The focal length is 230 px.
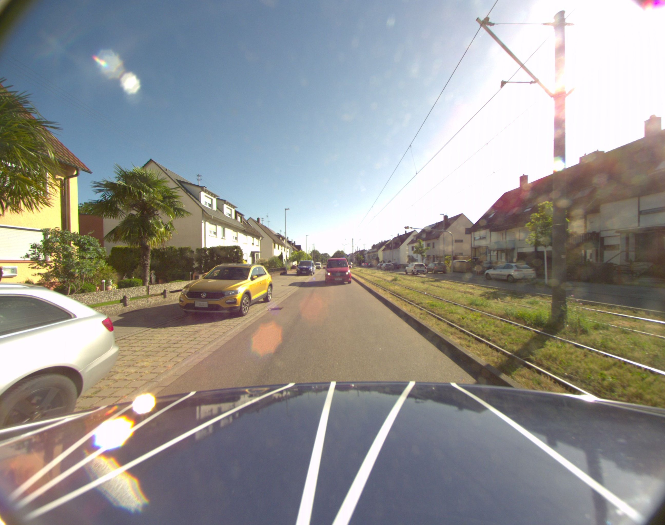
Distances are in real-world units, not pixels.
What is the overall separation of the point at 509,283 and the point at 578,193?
14221mm

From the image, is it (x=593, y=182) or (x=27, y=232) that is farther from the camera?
(x=593, y=182)

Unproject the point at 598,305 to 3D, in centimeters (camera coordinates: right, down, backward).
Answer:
(868, 131, -765)

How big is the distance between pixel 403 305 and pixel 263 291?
5.20 meters

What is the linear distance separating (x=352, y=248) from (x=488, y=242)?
27.7 metres

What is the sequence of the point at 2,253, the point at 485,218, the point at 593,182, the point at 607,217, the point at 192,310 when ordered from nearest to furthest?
the point at 192,310, the point at 2,253, the point at 607,217, the point at 593,182, the point at 485,218

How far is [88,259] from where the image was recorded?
709 cm

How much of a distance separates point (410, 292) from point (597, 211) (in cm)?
2111

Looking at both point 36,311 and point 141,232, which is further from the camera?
point 141,232

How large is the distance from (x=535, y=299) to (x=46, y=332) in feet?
42.5

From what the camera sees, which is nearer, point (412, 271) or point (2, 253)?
point (2, 253)

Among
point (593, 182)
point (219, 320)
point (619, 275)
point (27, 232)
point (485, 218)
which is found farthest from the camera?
point (485, 218)

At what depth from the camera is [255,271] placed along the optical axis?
841 centimetres

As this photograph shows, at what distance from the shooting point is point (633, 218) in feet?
58.2

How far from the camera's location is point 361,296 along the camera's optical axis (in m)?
10.9

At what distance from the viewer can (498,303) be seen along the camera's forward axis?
8.42 metres

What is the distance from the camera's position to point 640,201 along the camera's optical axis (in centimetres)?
1729

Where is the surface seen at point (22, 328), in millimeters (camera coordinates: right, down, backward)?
(-2756, 565, -2070)

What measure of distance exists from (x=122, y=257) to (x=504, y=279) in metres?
27.5

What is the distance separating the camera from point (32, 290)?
823cm

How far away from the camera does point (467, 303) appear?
8675 mm

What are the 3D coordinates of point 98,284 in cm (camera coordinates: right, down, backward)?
(-1143, 92, -1135)

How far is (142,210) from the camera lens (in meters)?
9.47
